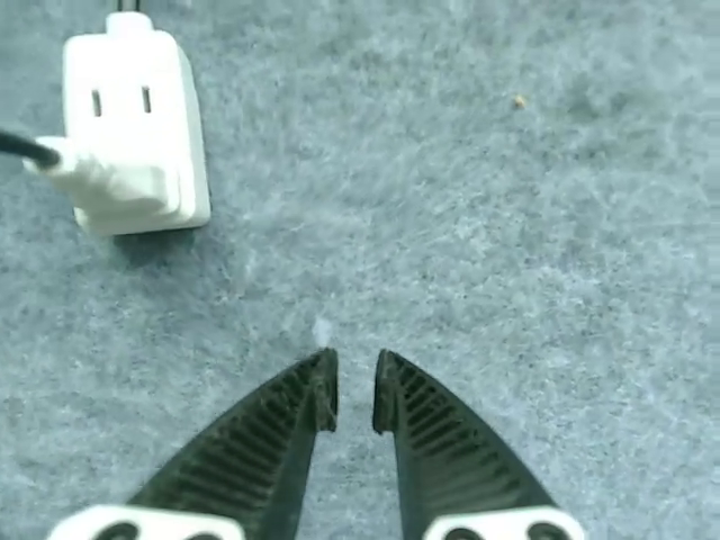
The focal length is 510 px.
Compute the depth of the spot at (110, 56) in camera coordinates. Tell me briefly.
I'd estimate 12.5cm.
Compute the depth of the spot at (662, 275) in camera coordinates. Tell me briefly.
I'd estimate 14.9cm.
Compute the depth of the spot at (395, 297) in camera coordinates. Tell me briefly.
I'd estimate 14.9cm.
Compute the depth of the spot at (331, 353) in camera coordinates. Tell me briefly.
I'd estimate 12.3cm.
Compute the depth of the spot at (420, 34) in camera coordinates. Tell me briefly.
I'd estimate 14.5cm.
Compute the depth of the spot at (192, 35) in camera coordinates. Tell me briefly.
I'd estimate 14.3cm.
So how far away from us is the spot at (506, 318) in this picture? Tell me briefly.
Maybe 15.0cm.
